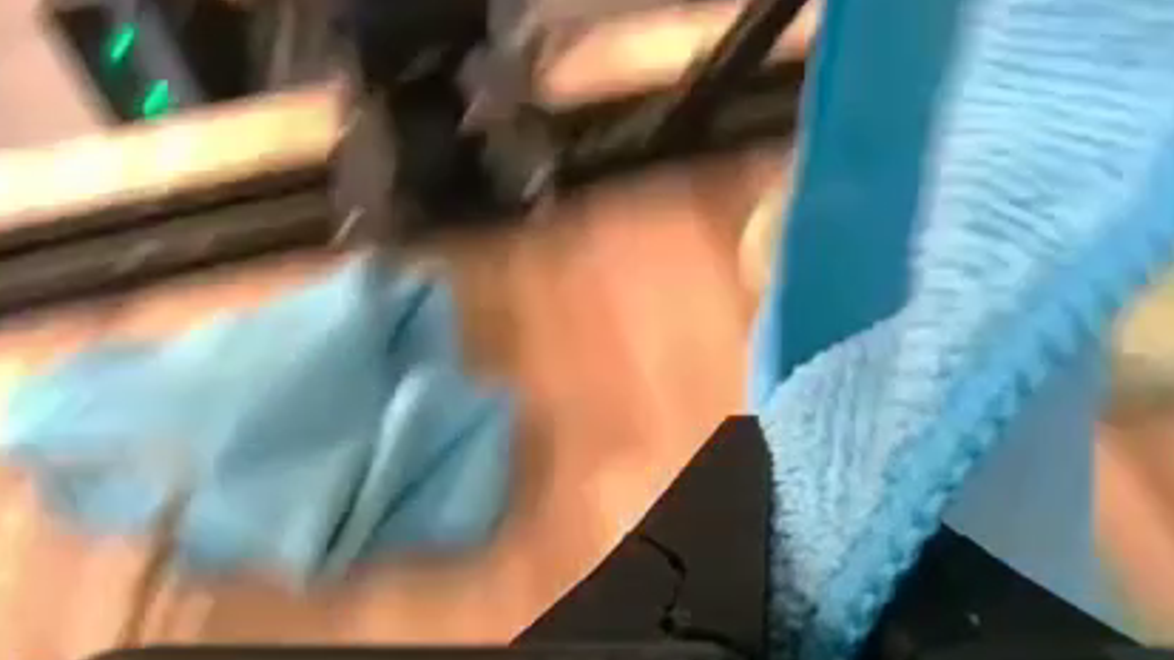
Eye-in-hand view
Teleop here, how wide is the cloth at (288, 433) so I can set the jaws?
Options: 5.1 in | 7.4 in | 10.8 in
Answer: 7.4 in
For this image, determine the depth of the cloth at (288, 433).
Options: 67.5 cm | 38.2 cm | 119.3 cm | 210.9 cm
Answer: 38.2 cm
